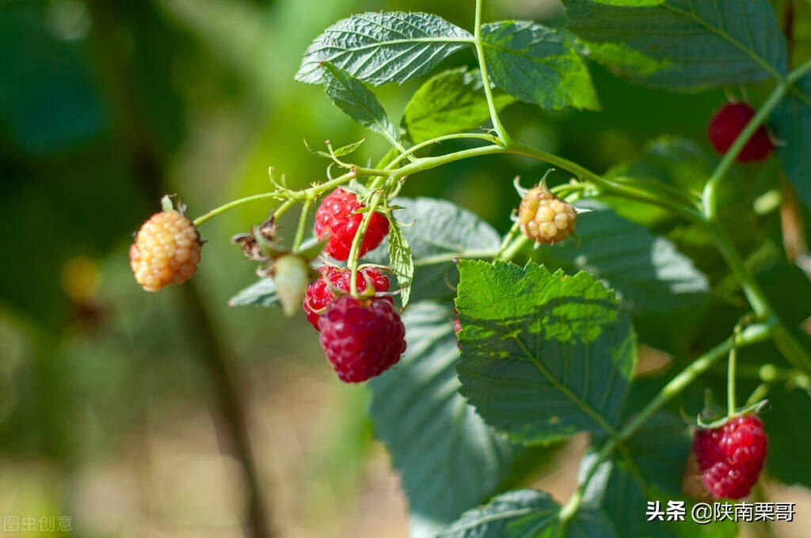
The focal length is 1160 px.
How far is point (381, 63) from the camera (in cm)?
25.0
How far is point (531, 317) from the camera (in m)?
0.257
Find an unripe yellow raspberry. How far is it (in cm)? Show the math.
Location: (165, 251)
Edge pixels: (145, 289), (182, 215)
Apparent span = √((182 − 145)² + (289 − 215)²) = 83 px
Actual span ≈ 1.7 cm
Depth = focal length × actual span ÷ apparent span = 1160 × 1.7 ÷ 83 = 23.8 cm
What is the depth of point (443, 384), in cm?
31.6
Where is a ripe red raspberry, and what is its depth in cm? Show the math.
Location: (361, 337)
Edge pixels: (330, 304), (390, 367)
Apparent span = √((390 − 330)² + (367 − 304)²) = 87 px
Actual span ≈ 1.8 cm
Depth = focal length × actual span ÷ apparent span = 1160 × 1.8 ÷ 87 = 24.0 cm
